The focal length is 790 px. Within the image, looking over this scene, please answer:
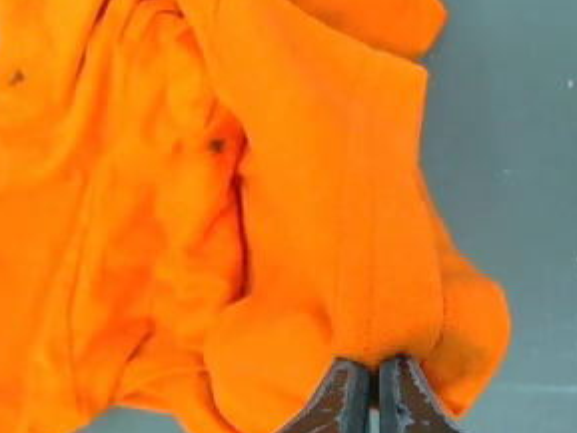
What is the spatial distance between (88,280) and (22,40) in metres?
0.12

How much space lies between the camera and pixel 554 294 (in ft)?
1.16

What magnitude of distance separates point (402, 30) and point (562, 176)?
10.3cm

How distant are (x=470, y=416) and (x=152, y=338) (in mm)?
152

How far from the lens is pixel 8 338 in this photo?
36.6 cm

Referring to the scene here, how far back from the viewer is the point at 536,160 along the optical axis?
0.36 meters

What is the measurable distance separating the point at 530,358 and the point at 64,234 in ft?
0.73

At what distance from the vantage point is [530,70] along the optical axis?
0.37 m

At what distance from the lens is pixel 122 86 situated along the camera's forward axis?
367 mm

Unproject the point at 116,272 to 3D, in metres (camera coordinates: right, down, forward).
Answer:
(-0.076, 0.026, 0.365)

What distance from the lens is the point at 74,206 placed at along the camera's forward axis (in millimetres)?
373

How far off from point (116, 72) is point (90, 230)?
7.2 cm

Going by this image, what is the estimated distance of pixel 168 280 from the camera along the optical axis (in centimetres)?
36.4

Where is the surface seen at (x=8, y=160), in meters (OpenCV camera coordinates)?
(-0.126, -0.025, 0.379)

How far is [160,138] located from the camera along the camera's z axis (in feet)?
1.19

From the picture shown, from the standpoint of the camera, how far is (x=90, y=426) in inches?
15.40

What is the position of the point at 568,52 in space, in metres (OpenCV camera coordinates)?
(0.134, -0.079, 0.364)
